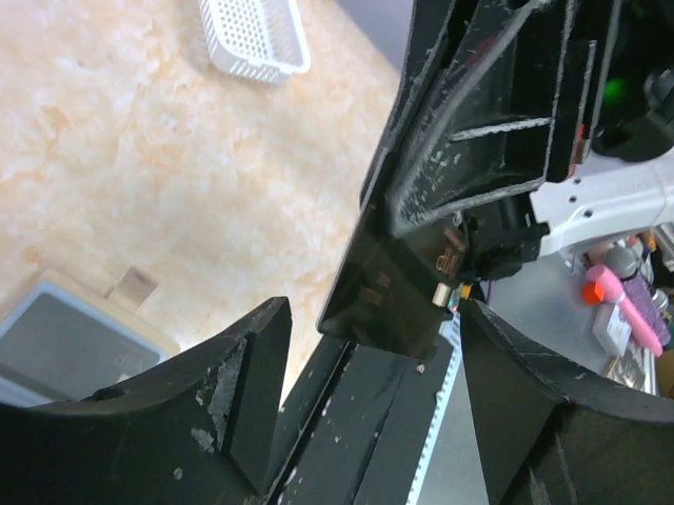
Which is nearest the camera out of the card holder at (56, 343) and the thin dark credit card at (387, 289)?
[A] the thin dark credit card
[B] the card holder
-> A
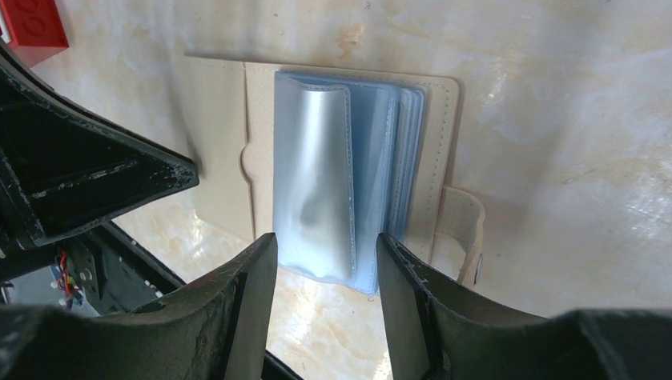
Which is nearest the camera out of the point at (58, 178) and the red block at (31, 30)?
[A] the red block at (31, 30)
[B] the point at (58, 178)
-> B
